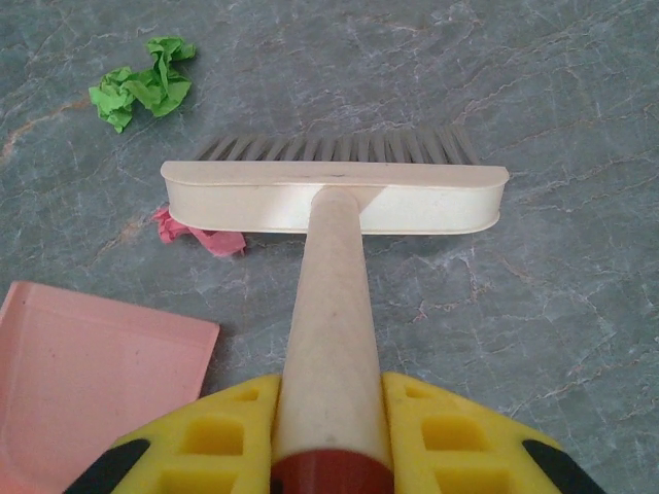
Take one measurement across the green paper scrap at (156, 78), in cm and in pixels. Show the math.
Actual size ≈ 7.6 cm
Edges: (104, 120), (195, 48)
Size in the image = √((195 - 104)² + (120 - 48)²) = 116 px
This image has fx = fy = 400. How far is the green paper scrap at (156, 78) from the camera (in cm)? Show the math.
Depth = focal length · actual size / size in the image = 400 · 7.6 / 116 = 26.2 cm
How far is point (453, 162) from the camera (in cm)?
19.6
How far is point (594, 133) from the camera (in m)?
0.24
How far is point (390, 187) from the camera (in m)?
0.17
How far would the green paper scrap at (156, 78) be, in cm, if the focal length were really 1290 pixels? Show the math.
Depth = focal length · actual size / size in the image = 1290 · 7.6 / 116 = 84.5 cm
